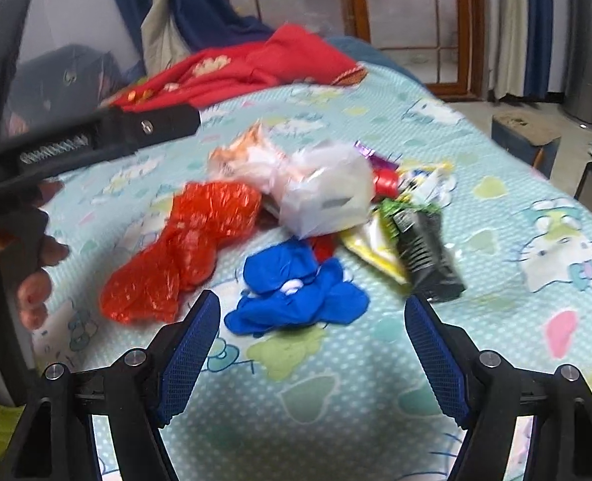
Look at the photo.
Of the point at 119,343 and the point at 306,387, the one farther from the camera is the point at 119,343.
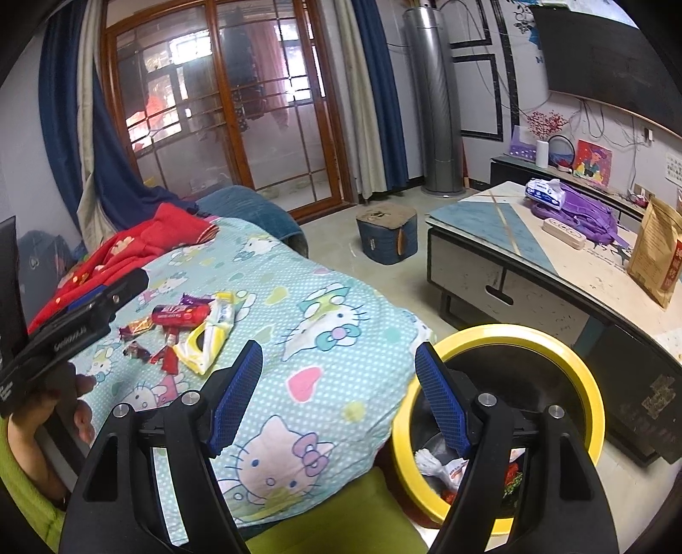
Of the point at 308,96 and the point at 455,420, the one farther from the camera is the point at 308,96.
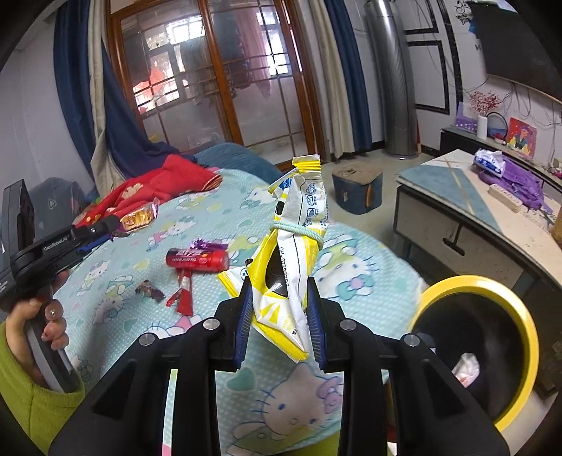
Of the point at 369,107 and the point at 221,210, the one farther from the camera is the point at 369,107.
